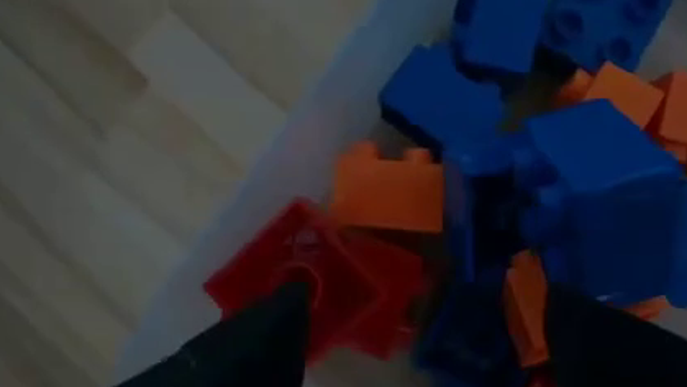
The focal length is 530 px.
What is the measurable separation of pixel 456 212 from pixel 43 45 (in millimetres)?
158

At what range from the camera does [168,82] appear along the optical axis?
192mm

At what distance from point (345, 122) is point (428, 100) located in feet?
0.14

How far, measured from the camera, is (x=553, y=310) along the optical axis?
0.326ft

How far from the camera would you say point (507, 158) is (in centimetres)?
12.3

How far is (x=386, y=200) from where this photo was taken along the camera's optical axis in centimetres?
14.9

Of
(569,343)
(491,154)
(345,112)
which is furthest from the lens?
(345,112)

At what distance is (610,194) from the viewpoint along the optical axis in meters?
0.09

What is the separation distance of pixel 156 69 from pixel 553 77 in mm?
134

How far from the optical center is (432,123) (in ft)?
0.48

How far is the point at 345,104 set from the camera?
18.4 centimetres

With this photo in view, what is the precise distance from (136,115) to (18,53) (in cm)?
4.8

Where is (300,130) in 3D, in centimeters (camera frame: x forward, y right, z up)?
(18.6, -1.4, 2.1)

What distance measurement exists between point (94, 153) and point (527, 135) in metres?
0.15

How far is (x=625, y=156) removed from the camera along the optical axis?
0.321 feet

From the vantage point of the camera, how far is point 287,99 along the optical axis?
187 millimetres

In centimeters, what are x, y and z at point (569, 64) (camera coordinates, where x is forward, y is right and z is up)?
(15.5, 6.7, 3.8)

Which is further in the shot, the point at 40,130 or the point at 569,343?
the point at 40,130

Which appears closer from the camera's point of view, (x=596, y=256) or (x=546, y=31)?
(x=596, y=256)

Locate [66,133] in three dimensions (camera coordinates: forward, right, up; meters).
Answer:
(0.195, -0.097, 0.021)

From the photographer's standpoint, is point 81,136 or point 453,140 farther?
point 81,136

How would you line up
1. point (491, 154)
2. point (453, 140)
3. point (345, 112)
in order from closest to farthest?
point (491, 154)
point (453, 140)
point (345, 112)
